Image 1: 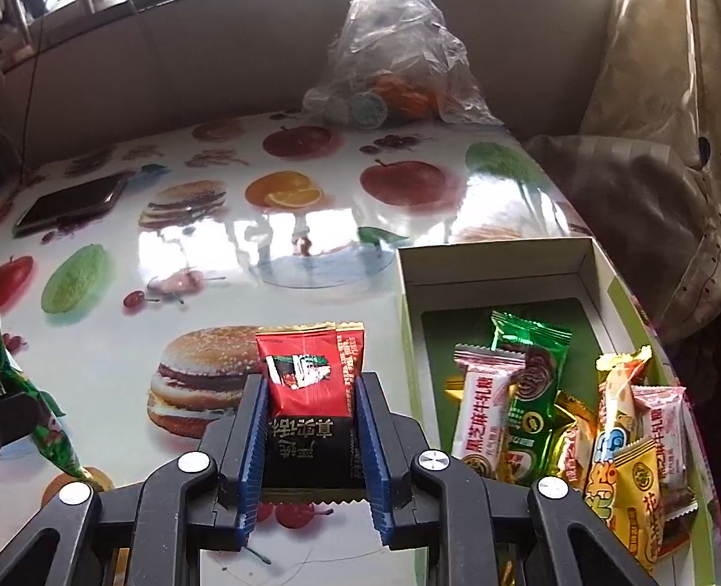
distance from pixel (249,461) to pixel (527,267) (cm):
23.6
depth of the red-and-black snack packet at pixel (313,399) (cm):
11.4
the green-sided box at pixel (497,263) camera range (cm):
25.7
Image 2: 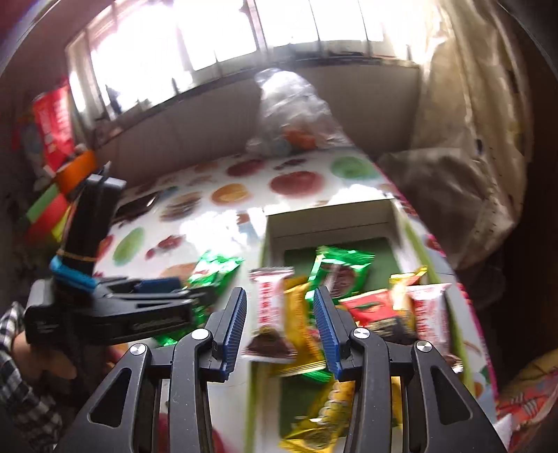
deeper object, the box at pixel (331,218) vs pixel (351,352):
box at pixel (331,218)
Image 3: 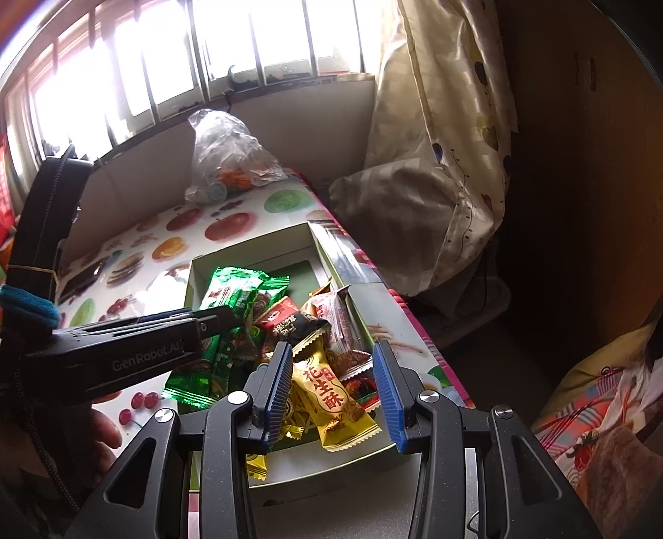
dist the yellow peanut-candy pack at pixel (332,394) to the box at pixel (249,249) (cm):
20.0
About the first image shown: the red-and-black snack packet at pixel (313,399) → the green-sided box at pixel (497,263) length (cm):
18.6
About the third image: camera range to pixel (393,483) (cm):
11.9
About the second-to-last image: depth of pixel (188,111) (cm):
49.8
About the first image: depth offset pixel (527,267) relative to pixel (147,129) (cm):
-26.6
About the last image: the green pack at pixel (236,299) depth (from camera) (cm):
19.1
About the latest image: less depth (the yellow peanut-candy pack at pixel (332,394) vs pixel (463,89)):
yellow peanut-candy pack at pixel (332,394)
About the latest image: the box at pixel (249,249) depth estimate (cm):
28.2
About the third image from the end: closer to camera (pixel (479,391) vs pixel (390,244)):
pixel (479,391)
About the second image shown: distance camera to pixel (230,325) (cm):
8.6
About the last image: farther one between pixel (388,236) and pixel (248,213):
pixel (388,236)
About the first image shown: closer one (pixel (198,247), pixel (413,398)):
pixel (413,398)
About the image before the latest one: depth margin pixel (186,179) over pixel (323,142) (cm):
10.2
